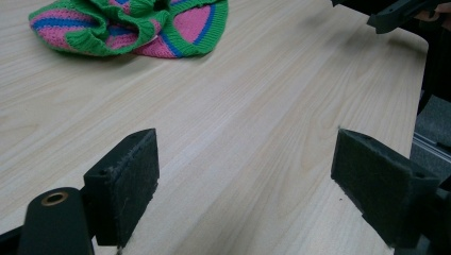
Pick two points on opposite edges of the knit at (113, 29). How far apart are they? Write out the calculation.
Real size ≈ 18.8 cm
Endpoints: (32, 29), (223, 29)
Size in the image = 223 - 32 = 191 px
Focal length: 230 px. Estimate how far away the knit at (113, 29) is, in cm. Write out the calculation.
Distance = focal length * real size / size in the image = 230 * 18.8 / 191 = 22.6 cm
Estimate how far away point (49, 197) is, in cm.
6.3
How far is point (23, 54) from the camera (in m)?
0.206
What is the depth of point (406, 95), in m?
0.253
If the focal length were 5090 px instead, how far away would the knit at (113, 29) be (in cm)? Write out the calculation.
Distance = focal length * real size / size in the image = 5090 * 18.8 / 191 = 501.0 cm
